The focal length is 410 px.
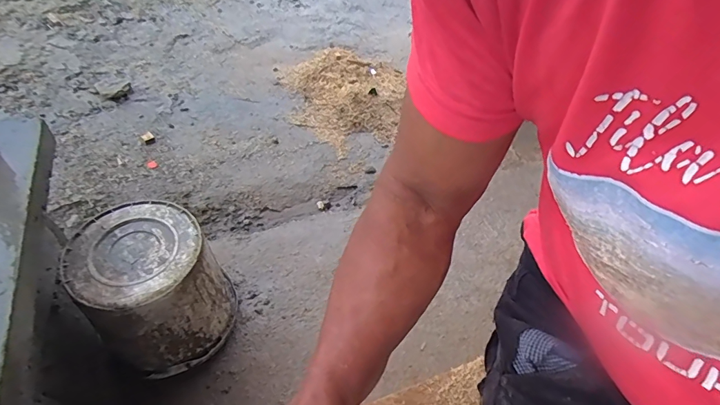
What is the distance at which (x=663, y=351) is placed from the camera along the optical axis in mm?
232

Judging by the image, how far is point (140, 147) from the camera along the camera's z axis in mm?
1338

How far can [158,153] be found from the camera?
135.0 centimetres

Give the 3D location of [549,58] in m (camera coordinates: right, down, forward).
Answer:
(0.086, -0.065, 0.183)

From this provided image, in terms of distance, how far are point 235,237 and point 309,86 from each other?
0.861m

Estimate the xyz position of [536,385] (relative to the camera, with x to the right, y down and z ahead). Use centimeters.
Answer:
(14.4, 15.0, 33.2)

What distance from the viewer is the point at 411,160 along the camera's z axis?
0.956 ft

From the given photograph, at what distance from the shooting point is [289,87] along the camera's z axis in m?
1.816

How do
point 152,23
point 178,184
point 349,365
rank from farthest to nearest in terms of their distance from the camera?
point 152,23 > point 178,184 > point 349,365

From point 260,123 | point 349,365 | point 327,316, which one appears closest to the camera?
point 349,365

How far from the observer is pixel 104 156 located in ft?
4.156

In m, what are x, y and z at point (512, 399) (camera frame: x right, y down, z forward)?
(0.133, 0.171, 0.352)

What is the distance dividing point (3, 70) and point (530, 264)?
1846 millimetres

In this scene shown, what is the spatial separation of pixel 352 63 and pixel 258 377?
1466 mm

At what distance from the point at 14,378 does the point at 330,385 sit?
491 mm

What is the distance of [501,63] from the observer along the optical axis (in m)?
0.211

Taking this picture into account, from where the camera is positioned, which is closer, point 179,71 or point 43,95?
point 43,95

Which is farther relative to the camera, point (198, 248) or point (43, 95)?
point (43, 95)

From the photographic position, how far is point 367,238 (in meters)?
0.330

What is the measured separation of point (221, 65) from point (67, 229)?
1.044 metres

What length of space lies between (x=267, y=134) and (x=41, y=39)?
0.965m

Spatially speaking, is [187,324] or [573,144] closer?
[573,144]

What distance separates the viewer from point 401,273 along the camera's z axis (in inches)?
12.46
